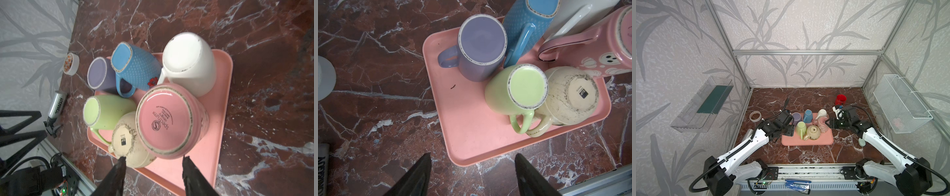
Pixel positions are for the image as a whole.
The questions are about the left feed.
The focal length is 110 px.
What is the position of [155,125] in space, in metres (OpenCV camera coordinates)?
(0.004, 0.031, 0.138)

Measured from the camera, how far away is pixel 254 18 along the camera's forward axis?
0.20m

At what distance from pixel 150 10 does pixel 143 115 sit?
319 millimetres

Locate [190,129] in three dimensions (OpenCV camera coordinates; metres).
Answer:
(0.039, 0.029, 0.112)

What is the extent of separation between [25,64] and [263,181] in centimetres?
88.1

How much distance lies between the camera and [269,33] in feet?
0.61

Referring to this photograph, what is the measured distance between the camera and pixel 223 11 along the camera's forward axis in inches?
8.86

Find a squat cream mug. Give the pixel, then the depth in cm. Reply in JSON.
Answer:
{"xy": [129, 144], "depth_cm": 18.3}

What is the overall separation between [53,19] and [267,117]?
0.90m

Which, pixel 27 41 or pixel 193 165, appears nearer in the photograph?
pixel 193 165

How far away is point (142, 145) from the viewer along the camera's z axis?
0.595 feet

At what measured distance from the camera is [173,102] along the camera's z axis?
12.7 centimetres

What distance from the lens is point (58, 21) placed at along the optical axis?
1.928 ft

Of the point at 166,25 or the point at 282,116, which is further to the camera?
the point at 166,25

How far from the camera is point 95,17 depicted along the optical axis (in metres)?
0.48

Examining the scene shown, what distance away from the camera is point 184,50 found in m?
0.14

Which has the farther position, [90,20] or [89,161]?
[90,20]

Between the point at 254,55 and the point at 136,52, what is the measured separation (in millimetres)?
204
